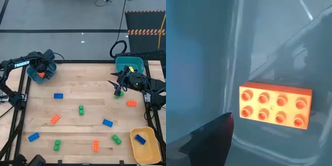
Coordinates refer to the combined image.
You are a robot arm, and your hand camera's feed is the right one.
**Question:** Measure the sideways offset of the orange block seen at [275, 105] from the jaws. Report lengths in centimetres. Reply in plain English.
**Answer:** Just about 0.4 centimetres to the left.

**Question:** how far is the orange block seen at [275, 105] in front of gripper along the direction its pointing
Report lengths in centimetres. Reply in plain English.
**Answer:** About 2.7 centimetres.

